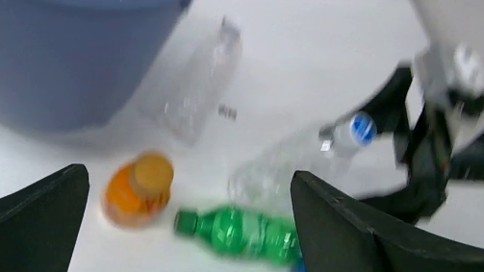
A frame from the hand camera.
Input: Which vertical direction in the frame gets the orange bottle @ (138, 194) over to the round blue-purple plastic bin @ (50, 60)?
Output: up
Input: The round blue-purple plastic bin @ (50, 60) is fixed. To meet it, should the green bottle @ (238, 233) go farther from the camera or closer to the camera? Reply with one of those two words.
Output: closer
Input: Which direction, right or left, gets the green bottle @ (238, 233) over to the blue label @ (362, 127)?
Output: right
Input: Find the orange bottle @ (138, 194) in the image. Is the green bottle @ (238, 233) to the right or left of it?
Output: right
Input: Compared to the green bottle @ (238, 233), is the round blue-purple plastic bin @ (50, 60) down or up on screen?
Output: up
